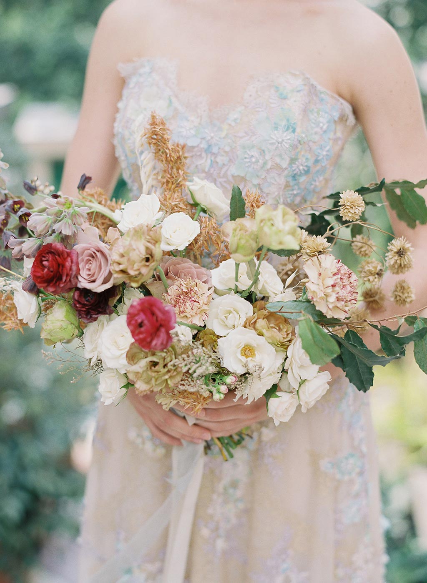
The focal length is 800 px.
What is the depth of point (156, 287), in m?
0.92
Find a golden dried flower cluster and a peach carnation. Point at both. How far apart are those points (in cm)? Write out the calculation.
Golden dried flower cluster: at (168, 165), depth ≈ 100.6 cm
Peach carnation: at (330, 285), depth ≈ 84.8 cm
Gap in the image plane ≈ 23.7 cm
Depth gap = 100.6 - 84.8 = 15.8 cm
Straight-line distance = √(gap in the image plane² + depth gap²) = √(23.7² + 15.8²) = 28.5 cm
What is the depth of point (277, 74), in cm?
112.6
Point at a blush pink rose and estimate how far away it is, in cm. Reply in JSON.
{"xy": [93, 262], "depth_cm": 86.3}
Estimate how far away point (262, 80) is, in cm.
112.5
